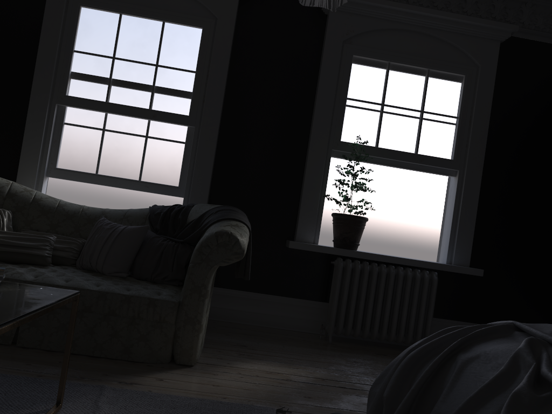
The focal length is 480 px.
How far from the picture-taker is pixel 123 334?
3.17 m

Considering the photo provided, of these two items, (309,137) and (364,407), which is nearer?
(364,407)

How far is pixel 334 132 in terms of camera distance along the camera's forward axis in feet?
16.1

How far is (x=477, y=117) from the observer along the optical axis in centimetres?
500

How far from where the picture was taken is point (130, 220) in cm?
418

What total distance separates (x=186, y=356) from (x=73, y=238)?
5.05 feet

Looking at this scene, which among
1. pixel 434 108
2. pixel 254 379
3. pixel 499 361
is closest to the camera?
pixel 499 361

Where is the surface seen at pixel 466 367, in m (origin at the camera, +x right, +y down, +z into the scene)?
(0.85, 0.67, 2.12)

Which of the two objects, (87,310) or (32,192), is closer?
(87,310)

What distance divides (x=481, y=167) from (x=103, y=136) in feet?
12.8

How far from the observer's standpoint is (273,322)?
4889mm

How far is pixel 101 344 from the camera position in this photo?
10.3ft

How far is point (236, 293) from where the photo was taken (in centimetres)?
489

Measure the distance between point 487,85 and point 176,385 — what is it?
4.28 m

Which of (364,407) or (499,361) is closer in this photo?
(499,361)

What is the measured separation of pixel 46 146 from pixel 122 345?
2.48 m

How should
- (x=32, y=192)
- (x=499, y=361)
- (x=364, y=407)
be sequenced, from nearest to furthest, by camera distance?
1. (x=499, y=361)
2. (x=364, y=407)
3. (x=32, y=192)

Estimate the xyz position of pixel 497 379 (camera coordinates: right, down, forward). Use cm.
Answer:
(87, 64, 187)

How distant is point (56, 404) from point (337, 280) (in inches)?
114

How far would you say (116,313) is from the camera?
3190 millimetres

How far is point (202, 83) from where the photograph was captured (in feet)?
15.8

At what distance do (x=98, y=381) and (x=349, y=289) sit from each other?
2.74 m

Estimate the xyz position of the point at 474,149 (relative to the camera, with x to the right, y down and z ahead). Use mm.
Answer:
(2071, -700, 4996)
